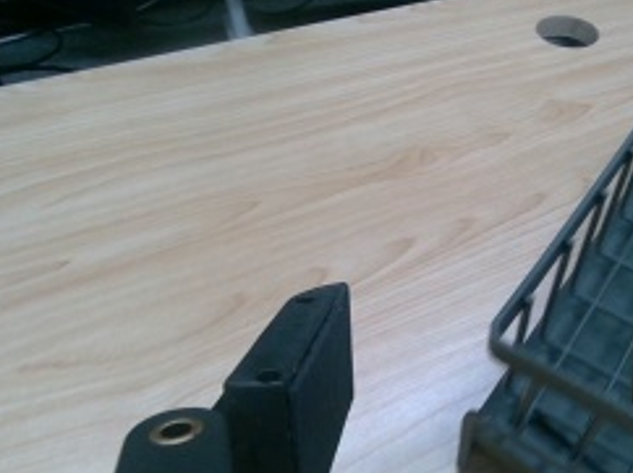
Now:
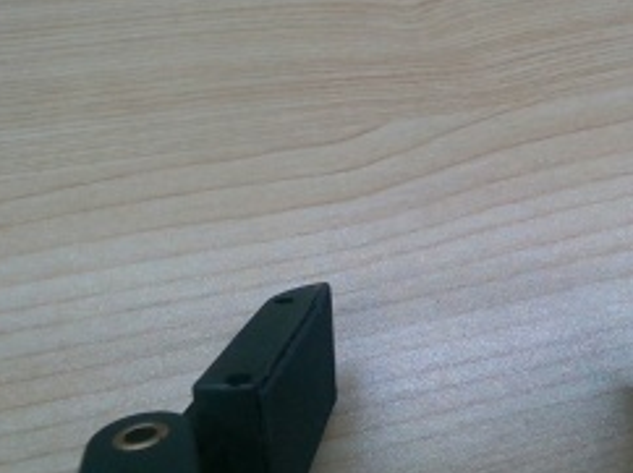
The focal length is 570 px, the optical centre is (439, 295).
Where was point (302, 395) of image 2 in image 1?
on the gripper
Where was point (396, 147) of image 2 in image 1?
out of view
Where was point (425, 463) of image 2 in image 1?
out of view
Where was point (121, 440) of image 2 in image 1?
on the gripper
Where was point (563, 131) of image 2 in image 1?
out of view
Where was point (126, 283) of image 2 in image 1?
out of view
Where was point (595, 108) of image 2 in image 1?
out of view
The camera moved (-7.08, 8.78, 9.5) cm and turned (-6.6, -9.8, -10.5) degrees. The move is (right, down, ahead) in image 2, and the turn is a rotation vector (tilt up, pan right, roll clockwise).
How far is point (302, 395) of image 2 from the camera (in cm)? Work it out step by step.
Match in image 1: it moves with the camera, so can't triangulate
Estimated depth: about 7.9 cm
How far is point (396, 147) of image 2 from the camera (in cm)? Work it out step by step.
Match in image 1: out of view, so can't triangulate
Estimated depth: about 14.2 cm
